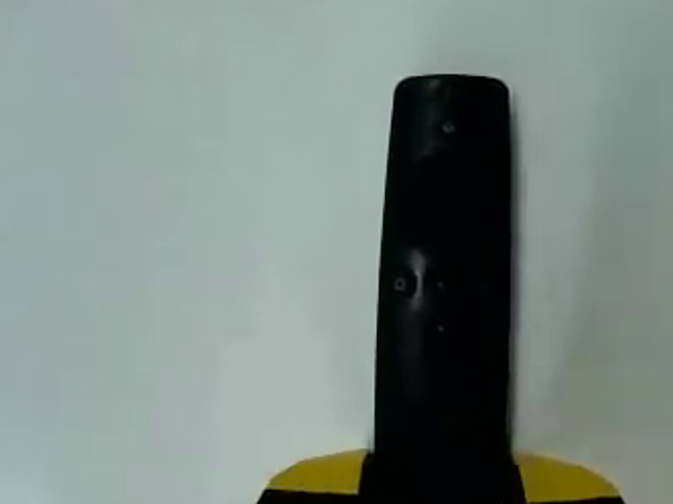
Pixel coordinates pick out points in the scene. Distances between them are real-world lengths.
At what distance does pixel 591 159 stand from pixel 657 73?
49 mm

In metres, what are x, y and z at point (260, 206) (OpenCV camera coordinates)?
(-0.028, -0.016, 0.154)

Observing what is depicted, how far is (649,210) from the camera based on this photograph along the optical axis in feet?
0.370

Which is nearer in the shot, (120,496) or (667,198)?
(667,198)

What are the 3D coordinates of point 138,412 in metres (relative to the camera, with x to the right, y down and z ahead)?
(-0.085, 0.064, 0.159)

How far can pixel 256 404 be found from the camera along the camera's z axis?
0.143 m

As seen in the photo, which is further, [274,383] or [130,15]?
[130,15]

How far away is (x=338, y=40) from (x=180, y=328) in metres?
0.125

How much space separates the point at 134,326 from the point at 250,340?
57mm

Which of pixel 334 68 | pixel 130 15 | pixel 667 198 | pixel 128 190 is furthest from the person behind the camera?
pixel 130 15

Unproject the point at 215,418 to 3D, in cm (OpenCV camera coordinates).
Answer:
(-4.7, 5.9, 14.7)

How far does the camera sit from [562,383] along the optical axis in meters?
0.114

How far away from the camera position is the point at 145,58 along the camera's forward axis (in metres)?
0.192

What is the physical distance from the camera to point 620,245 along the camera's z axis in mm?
114

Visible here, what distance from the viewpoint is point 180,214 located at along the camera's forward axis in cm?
16.5

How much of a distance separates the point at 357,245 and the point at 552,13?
0.380ft

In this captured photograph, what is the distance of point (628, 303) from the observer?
0.364 ft

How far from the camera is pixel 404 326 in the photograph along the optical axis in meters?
0.112

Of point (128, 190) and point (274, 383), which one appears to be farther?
point (128, 190)

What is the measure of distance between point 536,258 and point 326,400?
0.081 meters

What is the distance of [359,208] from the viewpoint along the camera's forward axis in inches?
5.61

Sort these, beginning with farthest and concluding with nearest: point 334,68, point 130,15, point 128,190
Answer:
point 130,15 > point 128,190 > point 334,68

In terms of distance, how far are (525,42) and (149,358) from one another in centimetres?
18.8
